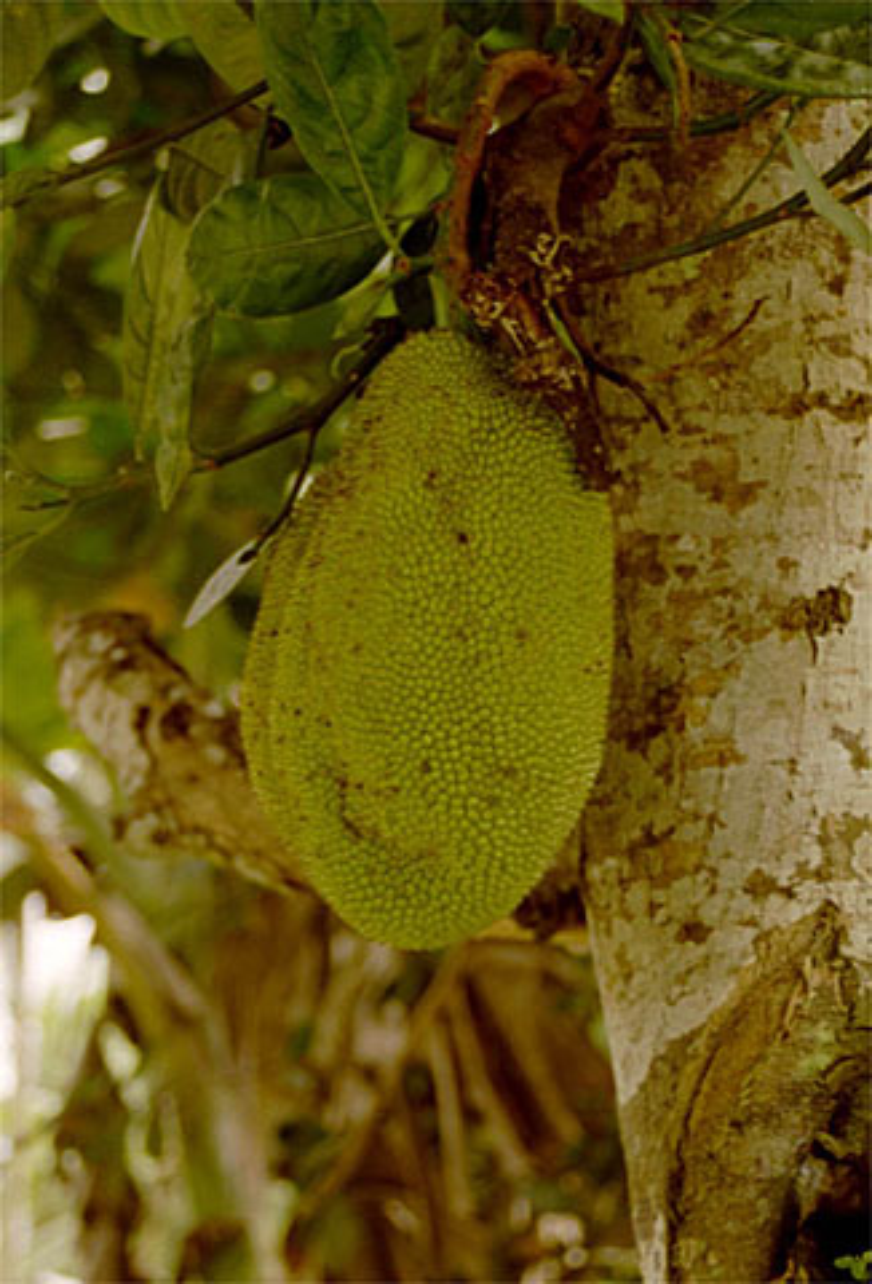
[INFO] closest to lens, the jackfruit at <434, 654> or the tree branch at <167, 747>: The jackfruit.
[INFO] width across the jackfruit at <434, 654>: 21 cm.
[INFO] approx. length of the green leaf at <164, 343>: 22 cm.
[INFO] depth to the green leaf at <164, 343>: 154 cm.
[INFO] the jackfruit at <434, 654> major axis length: 36 cm.
